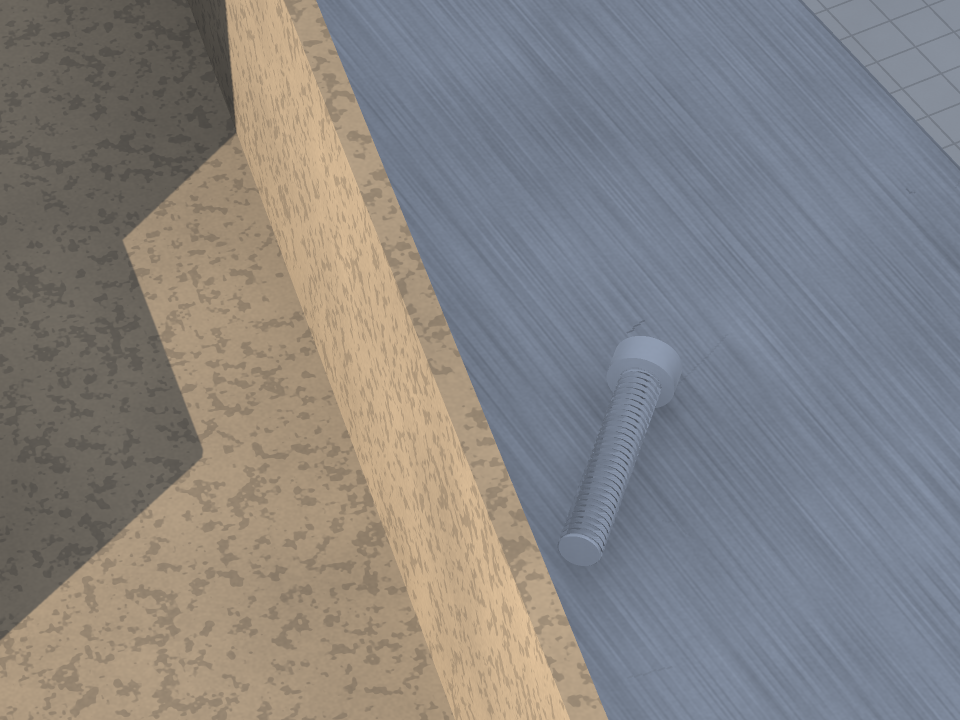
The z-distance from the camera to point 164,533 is 0.699 meters.
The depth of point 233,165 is 0.763 meters.
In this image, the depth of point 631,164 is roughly 0.767 meters.
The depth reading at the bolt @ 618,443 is 0.704 meters.
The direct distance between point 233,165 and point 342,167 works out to 0.102 meters.
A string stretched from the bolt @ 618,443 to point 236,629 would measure 0.075 meters.
